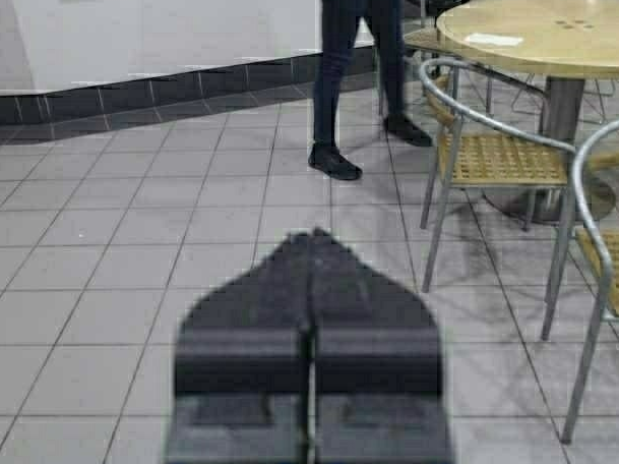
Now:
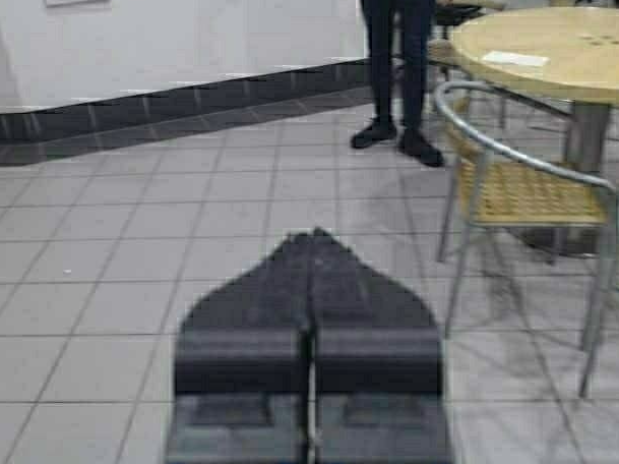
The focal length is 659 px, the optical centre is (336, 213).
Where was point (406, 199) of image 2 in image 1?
[393, 175]
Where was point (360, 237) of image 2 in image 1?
[352, 207]
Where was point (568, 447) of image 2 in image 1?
[529, 379]
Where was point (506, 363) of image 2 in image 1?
[479, 313]
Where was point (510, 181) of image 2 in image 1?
[486, 150]
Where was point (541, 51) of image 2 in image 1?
[518, 33]
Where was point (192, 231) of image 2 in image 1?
[196, 201]
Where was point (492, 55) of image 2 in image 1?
[474, 37]
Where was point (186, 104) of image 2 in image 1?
[189, 88]
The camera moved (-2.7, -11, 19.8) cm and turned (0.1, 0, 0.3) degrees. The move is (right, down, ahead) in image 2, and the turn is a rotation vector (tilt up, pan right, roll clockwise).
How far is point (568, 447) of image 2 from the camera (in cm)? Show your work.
Same point in image 1: (529, 379)
Lens distortion: small
Without the rotation = (529, 379) rotated by (-0.1, 0, -0.3) degrees = (530, 379)
Shift in y = 379 - 447 = -68 px
Pixels from centre = 379 - 213 = 166 px
Depth = (focal length · move down - pixels from centre · move ahead) / shift = (659 · (-11) - 166 · 19.8) / (-68) = (-7249 - 3286.8) / (-68) = -10535.8 / (-68) = 154.9 cm
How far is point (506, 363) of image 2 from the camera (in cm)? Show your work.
Same point in image 1: (479, 313)
Lens distortion: small
Without the rotation = (479, 313) rotated by (-0.1, 0, -0.3) degrees = (480, 313)
Shift in y = 313 - 363 = -50 px
Pixels from centre = 313 - 213 = 100 px
Depth = (focal length · move down - pixels from centre · move ahead) / shift = (659 · (-11) - 100 · 19.8) / (-50) = (-7249 - 1980) / (-50) = -9229 / (-50) = 184.6 cm
